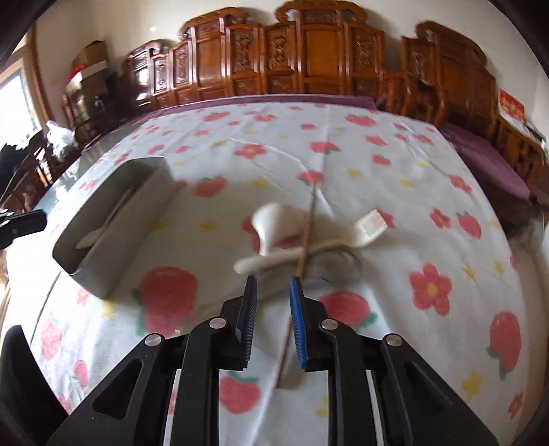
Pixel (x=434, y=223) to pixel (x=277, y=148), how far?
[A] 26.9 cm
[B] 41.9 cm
[A] 26.9 cm
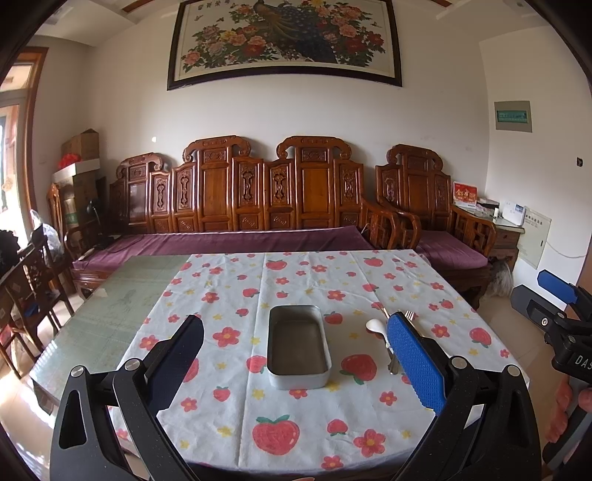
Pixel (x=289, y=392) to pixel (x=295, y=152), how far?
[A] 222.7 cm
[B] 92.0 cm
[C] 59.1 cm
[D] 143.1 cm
[D] 143.1 cm
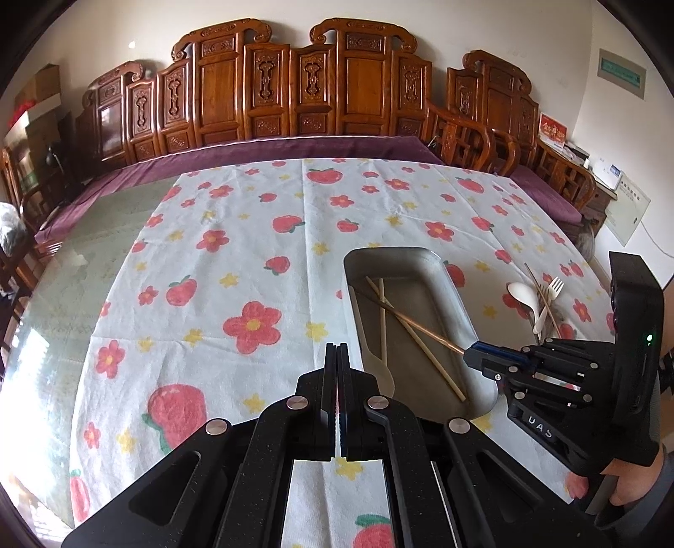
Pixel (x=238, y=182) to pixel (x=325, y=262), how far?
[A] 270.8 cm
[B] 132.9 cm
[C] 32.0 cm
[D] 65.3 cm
[C] 32.0 cm
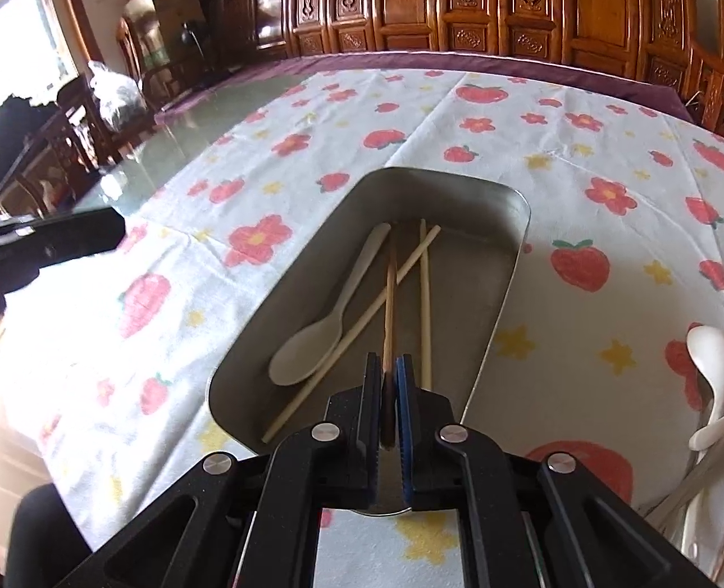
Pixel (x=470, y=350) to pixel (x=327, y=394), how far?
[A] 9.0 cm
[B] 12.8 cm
[A] 9.0 cm
